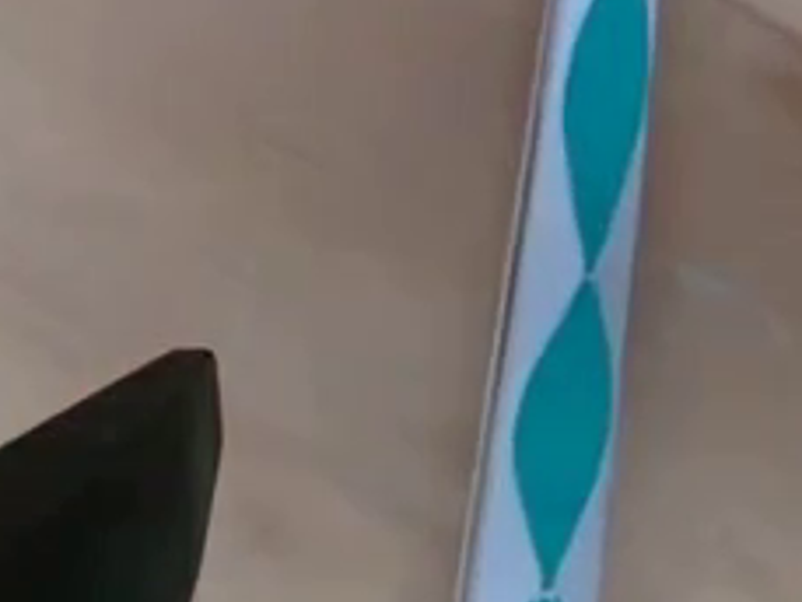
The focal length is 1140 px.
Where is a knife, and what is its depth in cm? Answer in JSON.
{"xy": [579, 187], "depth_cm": 11.2}
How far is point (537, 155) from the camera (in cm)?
11.3
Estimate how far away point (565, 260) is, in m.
0.114
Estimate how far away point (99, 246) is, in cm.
12.7
